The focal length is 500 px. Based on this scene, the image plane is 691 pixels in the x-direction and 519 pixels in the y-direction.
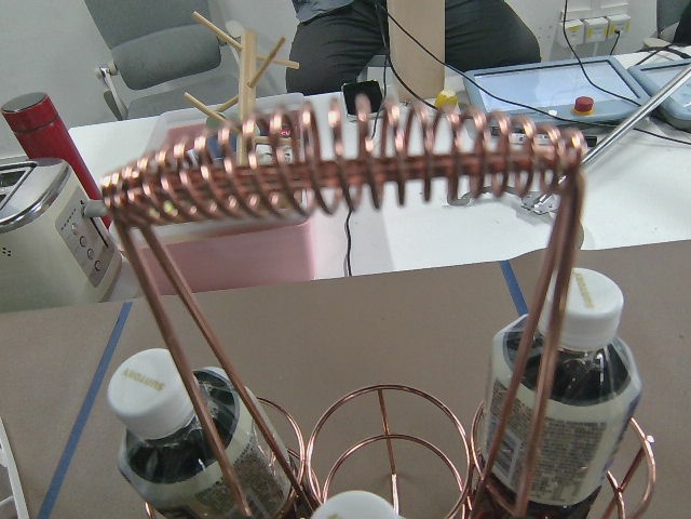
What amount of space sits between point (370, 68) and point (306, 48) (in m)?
0.224

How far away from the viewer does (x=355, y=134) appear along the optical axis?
0.949 metres

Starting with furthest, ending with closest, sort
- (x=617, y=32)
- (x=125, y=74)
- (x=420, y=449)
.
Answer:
(x=617, y=32)
(x=125, y=74)
(x=420, y=449)

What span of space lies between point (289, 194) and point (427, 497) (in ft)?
1.066

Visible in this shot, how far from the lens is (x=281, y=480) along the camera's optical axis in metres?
0.247

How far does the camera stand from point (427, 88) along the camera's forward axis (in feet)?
3.285

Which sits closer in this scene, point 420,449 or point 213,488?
point 213,488

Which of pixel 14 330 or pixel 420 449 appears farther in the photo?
pixel 14 330

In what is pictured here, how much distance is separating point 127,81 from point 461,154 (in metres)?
2.233

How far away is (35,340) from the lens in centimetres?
51.7

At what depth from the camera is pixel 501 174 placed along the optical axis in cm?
8.8

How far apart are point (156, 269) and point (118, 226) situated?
1.840 ft

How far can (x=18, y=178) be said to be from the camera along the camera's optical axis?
605mm

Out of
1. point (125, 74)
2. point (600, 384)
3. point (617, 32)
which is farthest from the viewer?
point (617, 32)

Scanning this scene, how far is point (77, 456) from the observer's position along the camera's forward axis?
0.412 m

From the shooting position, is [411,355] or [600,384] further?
[411,355]

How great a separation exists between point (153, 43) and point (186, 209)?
2.197m

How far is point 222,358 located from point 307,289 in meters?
0.367

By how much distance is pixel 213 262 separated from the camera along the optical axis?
0.630 m

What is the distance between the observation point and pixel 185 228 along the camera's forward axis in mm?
596

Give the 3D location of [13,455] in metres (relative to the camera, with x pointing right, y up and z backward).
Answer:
(-0.279, -0.162, -0.419)

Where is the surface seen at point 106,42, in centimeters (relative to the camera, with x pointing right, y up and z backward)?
(-93.3, 85.5, -195.1)

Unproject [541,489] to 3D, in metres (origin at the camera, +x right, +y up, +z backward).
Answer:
(0.091, -0.106, -0.234)
